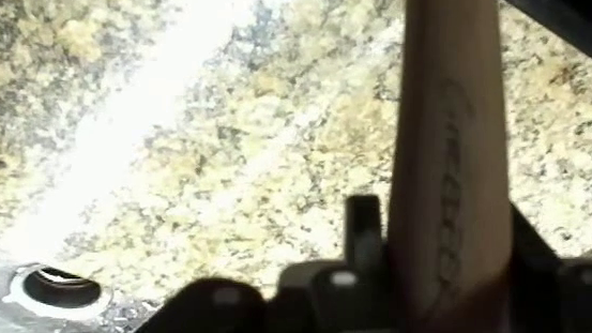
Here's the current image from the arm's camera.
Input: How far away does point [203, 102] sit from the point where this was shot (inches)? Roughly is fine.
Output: about 19 inches
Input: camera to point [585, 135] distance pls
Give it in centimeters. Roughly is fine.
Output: about 53 centimeters
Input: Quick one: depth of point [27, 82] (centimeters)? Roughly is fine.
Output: about 47 centimeters
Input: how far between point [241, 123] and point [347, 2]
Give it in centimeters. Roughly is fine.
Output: about 11 centimeters
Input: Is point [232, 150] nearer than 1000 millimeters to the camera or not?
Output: yes
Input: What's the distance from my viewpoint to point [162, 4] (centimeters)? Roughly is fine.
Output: about 43 centimeters
